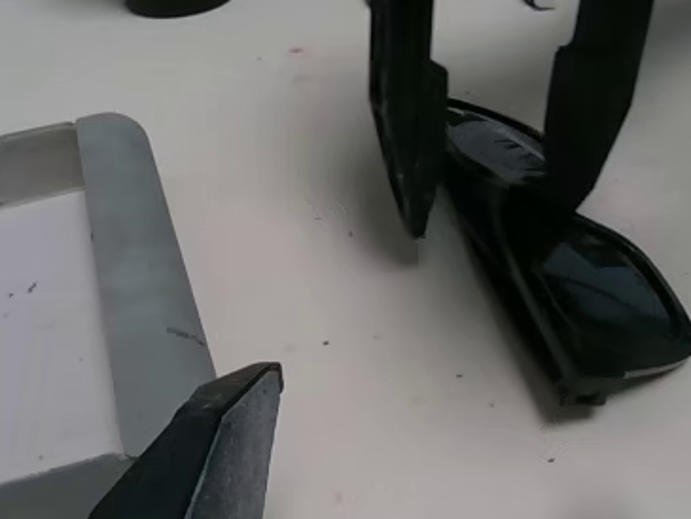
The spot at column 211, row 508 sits 3.4 in from the camera.
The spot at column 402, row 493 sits 6.5 in from the camera.
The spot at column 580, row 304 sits 7.2 in from the camera.
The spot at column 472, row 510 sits 6.3 in from the camera.
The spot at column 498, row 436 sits 6.9 in from the camera.
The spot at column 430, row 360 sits 7.7 in from the camera.
